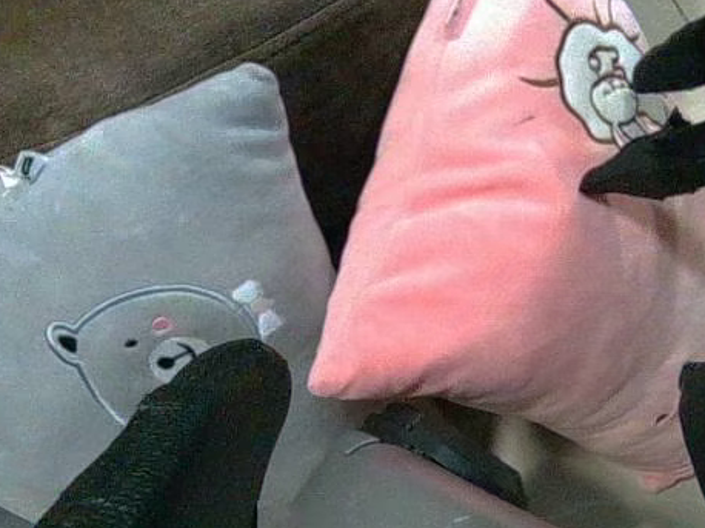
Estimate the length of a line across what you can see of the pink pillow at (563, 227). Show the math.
True size ~ 22.5 cm
Endpoints: (511, 414), (626, 8)
Size in the image = sqrt((626 - 511)**2 + (414 - 8)**2) = 422 px
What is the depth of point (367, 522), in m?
0.206
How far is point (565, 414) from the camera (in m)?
0.374
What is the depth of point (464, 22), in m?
0.297
